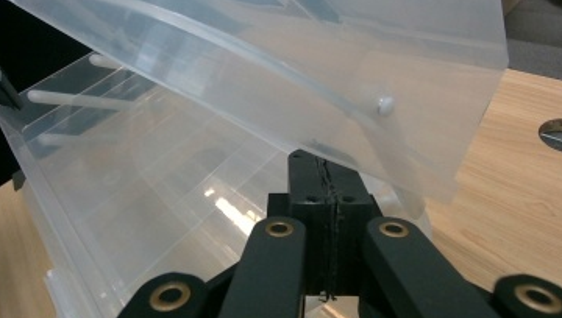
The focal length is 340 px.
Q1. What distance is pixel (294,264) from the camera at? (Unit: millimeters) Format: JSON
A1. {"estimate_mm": 61}

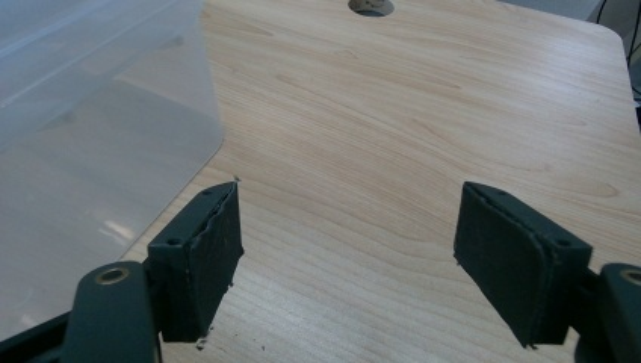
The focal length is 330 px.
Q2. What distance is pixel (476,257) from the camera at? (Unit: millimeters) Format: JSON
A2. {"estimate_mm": 89}

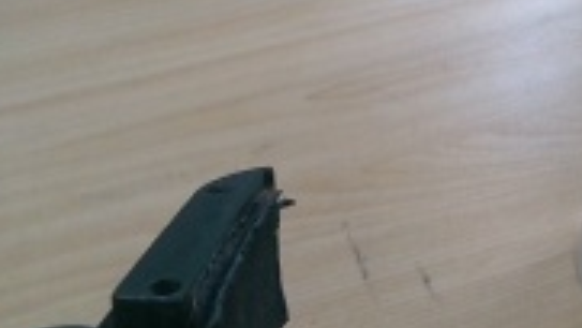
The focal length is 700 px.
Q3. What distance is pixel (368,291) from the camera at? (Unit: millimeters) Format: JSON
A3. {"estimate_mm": 260}

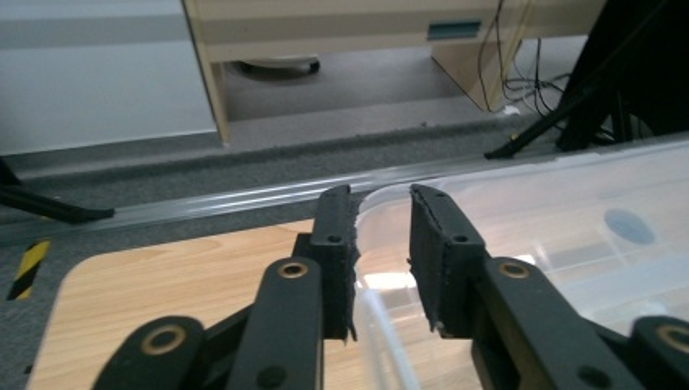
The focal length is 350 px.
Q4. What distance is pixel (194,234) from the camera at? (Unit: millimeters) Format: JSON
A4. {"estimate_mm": 1073}

